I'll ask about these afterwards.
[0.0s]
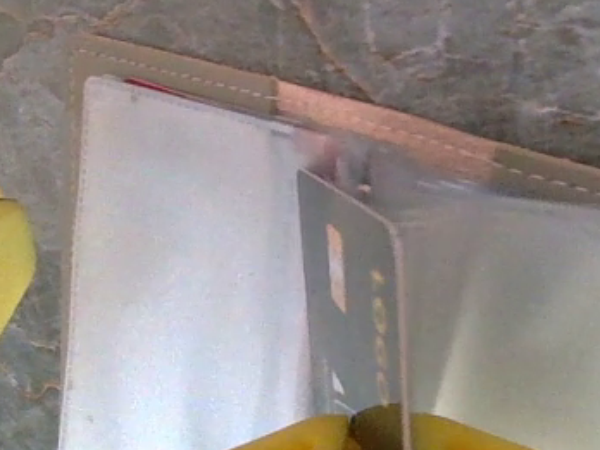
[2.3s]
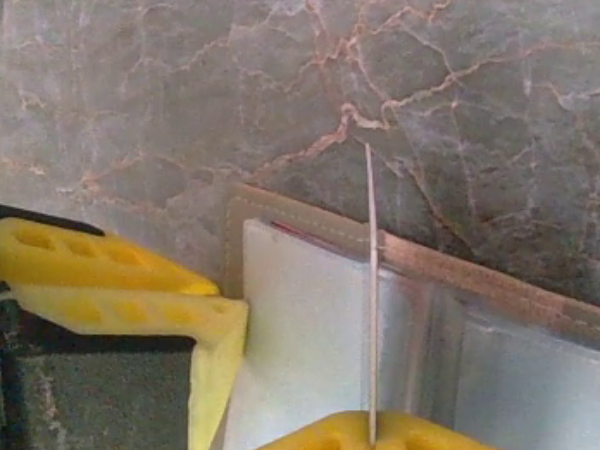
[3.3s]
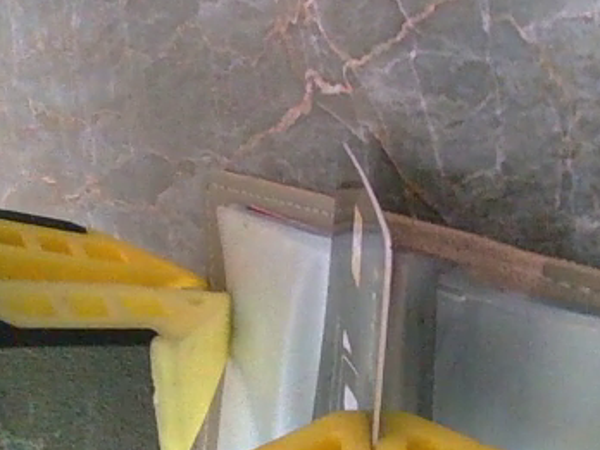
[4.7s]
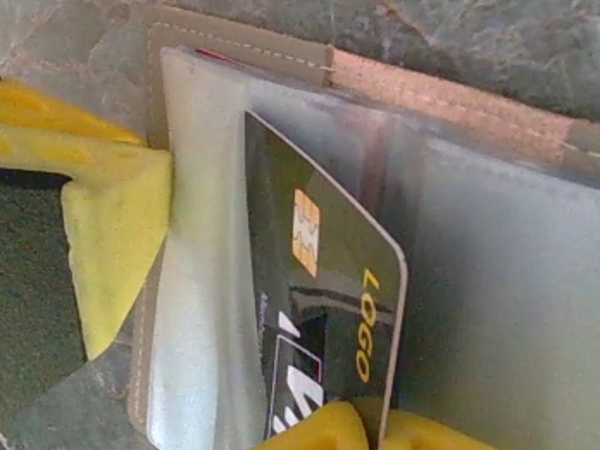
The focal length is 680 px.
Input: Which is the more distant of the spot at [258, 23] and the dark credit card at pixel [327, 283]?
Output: the spot at [258, 23]
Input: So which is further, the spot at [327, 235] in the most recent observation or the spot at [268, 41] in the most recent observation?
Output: the spot at [268, 41] in the most recent observation
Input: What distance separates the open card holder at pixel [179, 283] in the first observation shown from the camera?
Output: about 0.151 meters
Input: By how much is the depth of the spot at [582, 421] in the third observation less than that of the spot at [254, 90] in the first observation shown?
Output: 0.028 meters
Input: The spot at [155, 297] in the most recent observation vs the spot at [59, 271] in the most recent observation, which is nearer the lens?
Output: the spot at [59, 271] in the most recent observation
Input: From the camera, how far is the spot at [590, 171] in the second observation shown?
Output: about 0.115 meters
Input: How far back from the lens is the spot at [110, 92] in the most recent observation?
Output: about 0.169 meters
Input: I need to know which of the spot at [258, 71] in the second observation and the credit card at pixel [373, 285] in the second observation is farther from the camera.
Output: the spot at [258, 71] in the second observation
